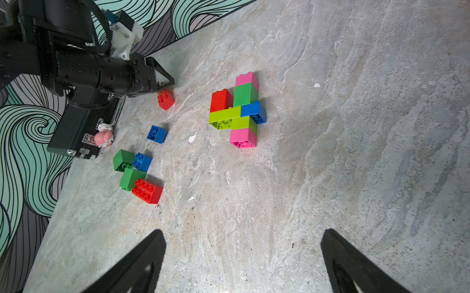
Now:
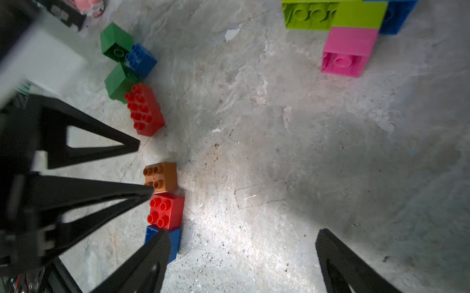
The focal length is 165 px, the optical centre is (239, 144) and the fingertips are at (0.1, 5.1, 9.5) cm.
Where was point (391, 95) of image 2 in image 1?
[271, 152]
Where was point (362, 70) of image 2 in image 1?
[254, 143]
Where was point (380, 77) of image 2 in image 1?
[265, 144]
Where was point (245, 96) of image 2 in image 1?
[204, 172]
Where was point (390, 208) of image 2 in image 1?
[287, 213]
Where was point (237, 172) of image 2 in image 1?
[207, 221]
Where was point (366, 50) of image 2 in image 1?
[246, 137]
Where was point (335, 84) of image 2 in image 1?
[247, 152]
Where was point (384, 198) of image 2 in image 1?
[283, 208]
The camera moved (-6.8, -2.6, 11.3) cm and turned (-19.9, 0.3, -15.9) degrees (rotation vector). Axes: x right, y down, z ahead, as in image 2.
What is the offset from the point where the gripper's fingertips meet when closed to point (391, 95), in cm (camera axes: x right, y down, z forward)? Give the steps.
Match in image 1: (271, 152)
Lens distortion: small
With the camera's turn undone = (271, 152) rotated by (19.9, -0.3, 15.9) degrees = (276, 103)
Shift in x = 276 - 391 = -115 px
Pixels from centre = 276 - 239 = 37 px
Depth = (focal length * move right - pixels from centre * move ahead) / shift = (165 * (-6.8) - 37 * 11.3) / (-115) = (-1122 - 418.1) / (-115) = -1540.1 / (-115) = 13.4 cm
Right of the camera: about 12.4 cm
Down from the camera: about -3.7 cm
Offset = (right, down, depth) - fingertips = (12.4, -3.7, 13.4) - (0.1, 5.1, 9.5) = (12.3, -8.8, 3.9) cm
Between the fingers? no
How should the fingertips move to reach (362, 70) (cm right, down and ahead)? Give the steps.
Match in image 1: (254, 143)
Lens distortion: small
With the camera's turn undone = (254, 143) rotated by (19.9, -0.3, 15.9) degrees = (262, 88)
Shift in x = 262 - 362 = -100 px
Pixels from centre = 262 - 239 = 23 px
Depth = (focal length * move right - pixels from centre * move ahead) / shift = (165 * (-6.8) - 23 * 11.3) / (-100) = (-1122 - 259.9) / (-100) = -1381.9 / (-100) = 13.8 cm
Right of the camera: about 10.3 cm
Down from the camera: about -5.8 cm
Offset = (right, down, depth) - fingertips = (10.3, -5.8, 13.8) - (0.1, 5.1, 9.5) = (10.2, -10.9, 4.3) cm
Between the fingers? no
